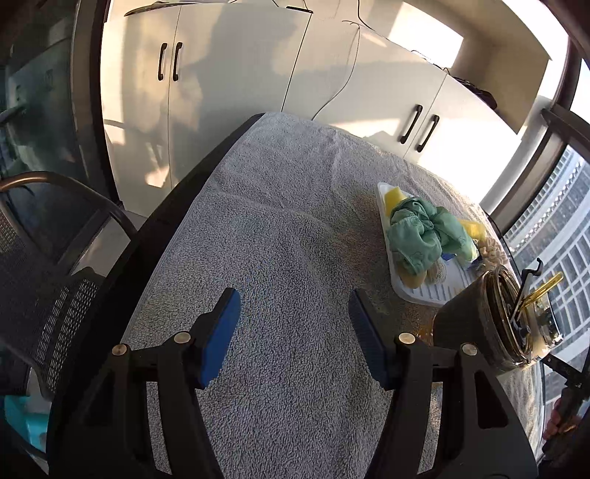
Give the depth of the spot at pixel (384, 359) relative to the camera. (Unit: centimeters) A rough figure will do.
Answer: approximately 7 centimeters
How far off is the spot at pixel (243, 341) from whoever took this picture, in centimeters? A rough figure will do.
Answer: approximately 16 centimeters
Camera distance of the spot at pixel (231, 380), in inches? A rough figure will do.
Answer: approximately 5 inches
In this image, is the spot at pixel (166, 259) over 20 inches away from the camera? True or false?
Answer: false
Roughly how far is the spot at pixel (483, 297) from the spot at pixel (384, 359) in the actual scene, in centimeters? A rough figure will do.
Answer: approximately 11 centimeters
